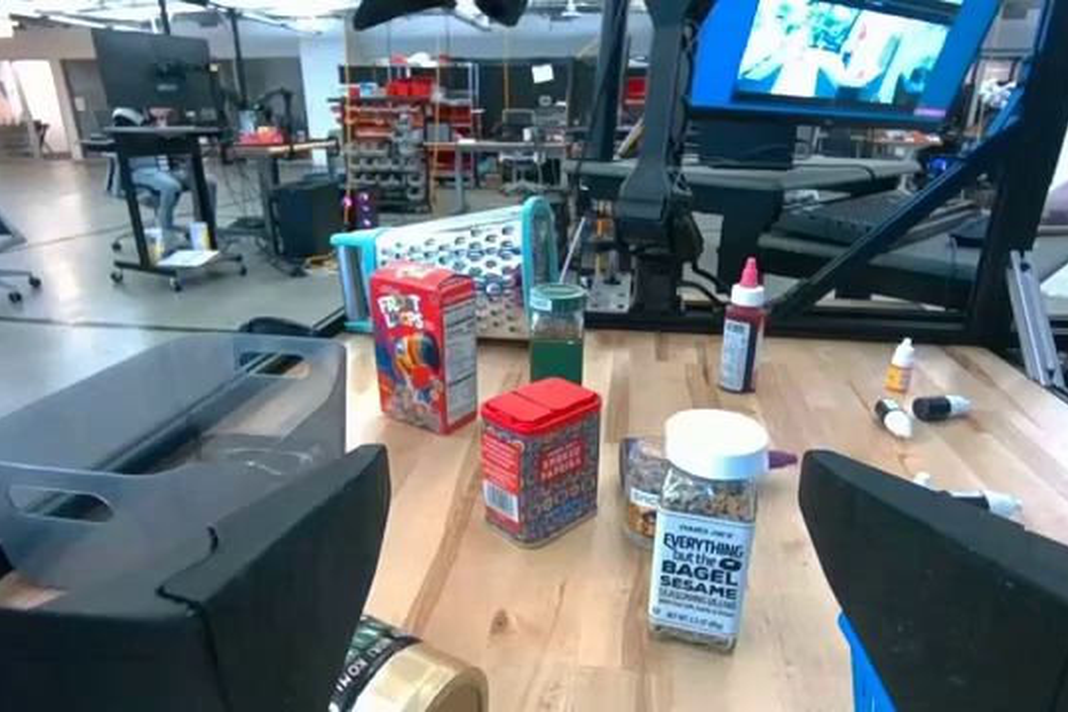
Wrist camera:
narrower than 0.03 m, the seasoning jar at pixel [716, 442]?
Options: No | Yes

No

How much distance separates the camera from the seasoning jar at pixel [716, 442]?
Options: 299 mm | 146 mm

299 mm

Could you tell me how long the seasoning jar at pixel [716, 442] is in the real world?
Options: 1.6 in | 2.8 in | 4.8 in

4.8 in

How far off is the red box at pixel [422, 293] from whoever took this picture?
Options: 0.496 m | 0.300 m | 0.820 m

0.496 m

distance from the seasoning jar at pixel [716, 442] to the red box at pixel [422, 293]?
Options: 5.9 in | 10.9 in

10.9 in

